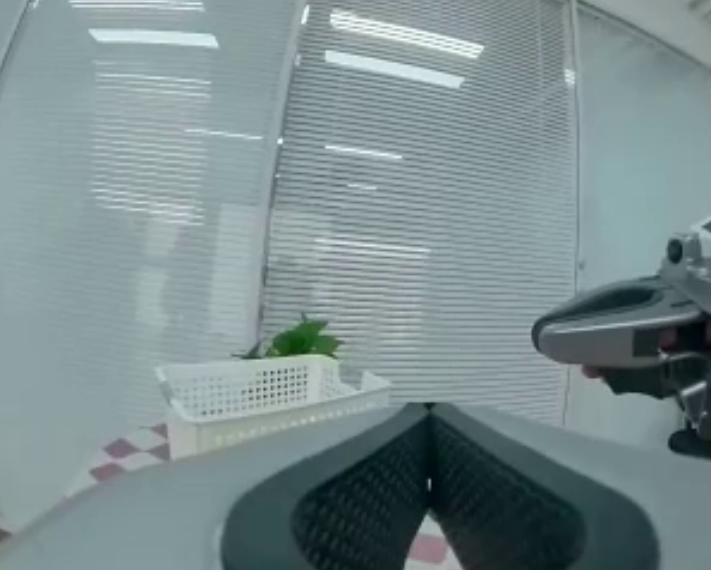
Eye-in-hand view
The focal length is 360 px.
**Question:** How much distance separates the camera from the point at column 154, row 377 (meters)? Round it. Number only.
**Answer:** 1.10

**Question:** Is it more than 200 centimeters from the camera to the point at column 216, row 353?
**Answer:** no

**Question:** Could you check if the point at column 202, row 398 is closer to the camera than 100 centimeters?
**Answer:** yes

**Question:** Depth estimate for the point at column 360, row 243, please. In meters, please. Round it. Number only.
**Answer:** 1.11

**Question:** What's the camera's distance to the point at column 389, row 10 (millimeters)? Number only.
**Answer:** 1069

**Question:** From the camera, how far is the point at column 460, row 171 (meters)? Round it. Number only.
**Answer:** 1.12

